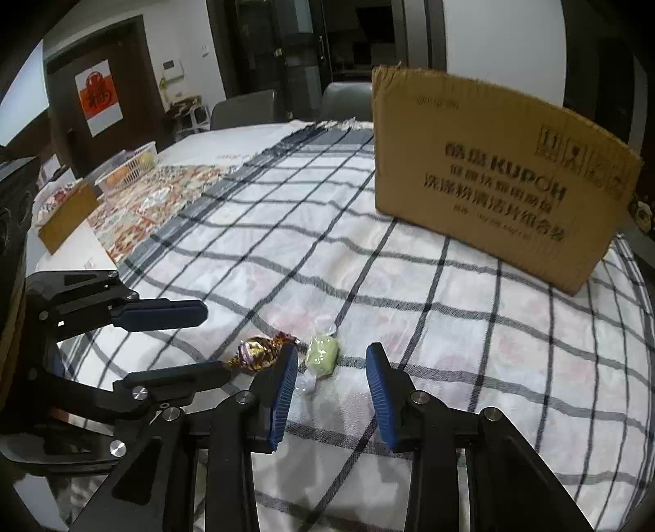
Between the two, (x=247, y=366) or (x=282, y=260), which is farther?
(x=282, y=260)

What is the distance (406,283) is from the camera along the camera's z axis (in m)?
0.197

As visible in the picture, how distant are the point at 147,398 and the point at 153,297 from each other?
187 millimetres

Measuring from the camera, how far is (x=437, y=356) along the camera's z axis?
0.153 metres

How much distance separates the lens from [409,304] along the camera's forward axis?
0.184 meters

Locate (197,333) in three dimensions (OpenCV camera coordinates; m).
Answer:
(-0.111, 0.043, 0.185)

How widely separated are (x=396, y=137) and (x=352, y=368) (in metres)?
0.185

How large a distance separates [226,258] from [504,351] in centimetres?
26.1

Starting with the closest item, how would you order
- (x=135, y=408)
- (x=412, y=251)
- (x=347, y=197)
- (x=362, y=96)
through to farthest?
(x=135, y=408) < (x=412, y=251) < (x=347, y=197) < (x=362, y=96)

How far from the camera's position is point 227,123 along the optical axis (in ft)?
2.467

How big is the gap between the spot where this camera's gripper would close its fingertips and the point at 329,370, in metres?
0.029

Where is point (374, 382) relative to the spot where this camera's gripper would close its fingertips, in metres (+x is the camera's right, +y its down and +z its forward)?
(0.018, 0.007, -0.027)

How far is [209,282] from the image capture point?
0.223 m

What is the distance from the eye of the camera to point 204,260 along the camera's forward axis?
0.246 m

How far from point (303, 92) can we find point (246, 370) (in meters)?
1.758

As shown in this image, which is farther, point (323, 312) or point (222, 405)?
point (323, 312)

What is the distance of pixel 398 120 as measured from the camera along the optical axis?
0.559 ft

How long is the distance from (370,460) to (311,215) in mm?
238

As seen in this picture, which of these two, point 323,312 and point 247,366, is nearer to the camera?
point 247,366

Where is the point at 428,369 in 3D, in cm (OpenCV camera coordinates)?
(6.3, 5.7, 14.9)

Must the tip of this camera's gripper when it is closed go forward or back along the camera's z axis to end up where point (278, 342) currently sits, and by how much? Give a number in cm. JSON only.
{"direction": "forward", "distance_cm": 3.4}

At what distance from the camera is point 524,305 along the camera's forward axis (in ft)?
0.546

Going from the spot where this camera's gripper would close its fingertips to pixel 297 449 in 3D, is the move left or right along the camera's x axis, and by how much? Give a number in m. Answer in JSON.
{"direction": "left", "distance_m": 0.021}

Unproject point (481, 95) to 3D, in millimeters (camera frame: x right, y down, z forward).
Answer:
(103, -129, 115)

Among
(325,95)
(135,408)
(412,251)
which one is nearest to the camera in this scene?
(135,408)

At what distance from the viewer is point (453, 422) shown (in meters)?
0.068

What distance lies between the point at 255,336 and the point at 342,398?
0.079m
